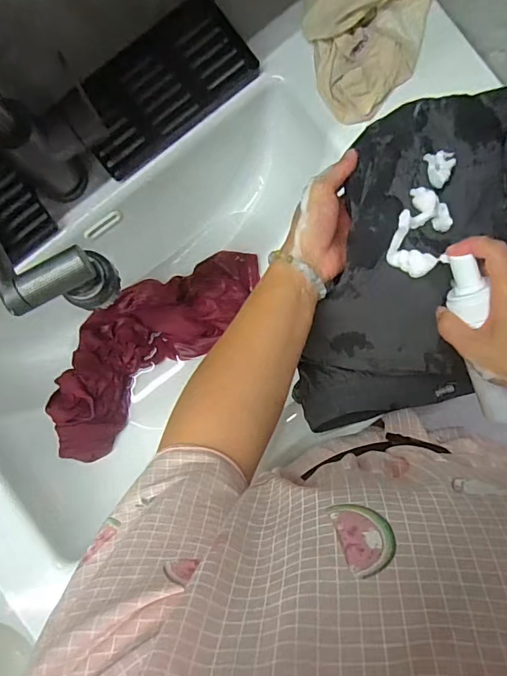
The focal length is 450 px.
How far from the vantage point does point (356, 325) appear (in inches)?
18.20

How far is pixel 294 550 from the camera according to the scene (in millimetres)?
203

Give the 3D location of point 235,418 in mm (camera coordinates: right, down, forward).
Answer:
(-13, 63, 338)

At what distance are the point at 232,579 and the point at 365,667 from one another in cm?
7.1

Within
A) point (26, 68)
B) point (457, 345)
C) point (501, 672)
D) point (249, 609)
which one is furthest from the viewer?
point (26, 68)

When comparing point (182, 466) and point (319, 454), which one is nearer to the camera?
point (182, 466)

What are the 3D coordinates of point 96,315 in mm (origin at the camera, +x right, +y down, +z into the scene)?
(-223, -27, 664)

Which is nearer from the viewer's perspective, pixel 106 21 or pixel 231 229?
pixel 106 21

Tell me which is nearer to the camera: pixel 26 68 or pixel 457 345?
pixel 457 345

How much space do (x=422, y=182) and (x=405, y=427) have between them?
8.57 inches

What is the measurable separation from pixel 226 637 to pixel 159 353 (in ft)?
1.67

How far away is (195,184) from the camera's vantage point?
659mm

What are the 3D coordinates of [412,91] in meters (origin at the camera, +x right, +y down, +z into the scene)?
(0.178, -0.267, 0.528)

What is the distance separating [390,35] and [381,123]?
0.555 feet

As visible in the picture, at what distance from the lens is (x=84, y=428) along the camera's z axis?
605mm

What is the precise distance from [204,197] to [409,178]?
1.100ft

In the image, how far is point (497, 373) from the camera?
0.36 meters

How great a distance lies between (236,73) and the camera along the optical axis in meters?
0.55

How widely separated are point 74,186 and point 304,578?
50.7 cm

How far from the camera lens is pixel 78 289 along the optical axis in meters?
0.39

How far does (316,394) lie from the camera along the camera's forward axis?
1.554 ft

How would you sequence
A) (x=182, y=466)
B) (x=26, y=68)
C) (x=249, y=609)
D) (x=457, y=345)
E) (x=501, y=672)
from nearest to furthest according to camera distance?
1. (x=501, y=672)
2. (x=249, y=609)
3. (x=182, y=466)
4. (x=457, y=345)
5. (x=26, y=68)

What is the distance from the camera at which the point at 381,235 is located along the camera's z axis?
0.40 meters
